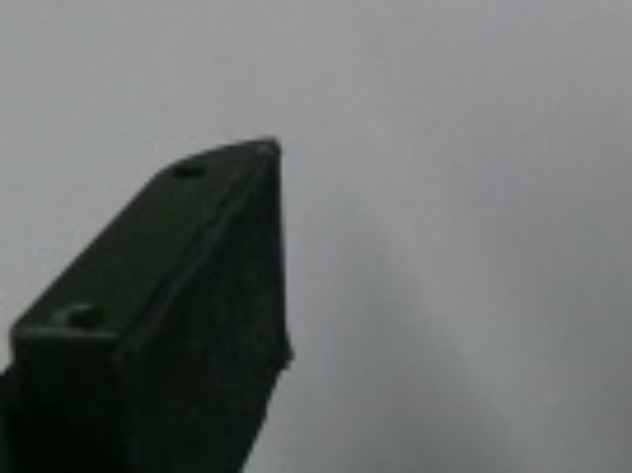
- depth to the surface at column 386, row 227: 0.140 metres
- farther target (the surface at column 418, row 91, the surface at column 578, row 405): the surface at column 418, row 91
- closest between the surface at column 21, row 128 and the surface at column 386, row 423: the surface at column 386, row 423
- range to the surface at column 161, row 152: 0.153 metres
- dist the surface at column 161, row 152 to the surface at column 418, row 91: 0.038 metres
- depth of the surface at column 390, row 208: 0.142 metres
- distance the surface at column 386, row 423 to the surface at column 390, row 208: 0.030 metres
